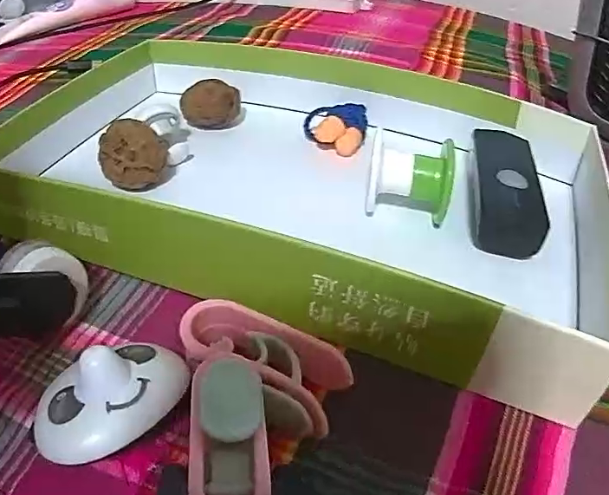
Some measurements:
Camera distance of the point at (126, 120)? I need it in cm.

20.8

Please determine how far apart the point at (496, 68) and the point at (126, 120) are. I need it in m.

0.276

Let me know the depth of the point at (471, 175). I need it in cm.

23.1

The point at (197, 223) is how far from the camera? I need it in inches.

5.8

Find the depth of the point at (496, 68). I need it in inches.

14.2

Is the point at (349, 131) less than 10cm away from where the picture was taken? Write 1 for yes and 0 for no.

0

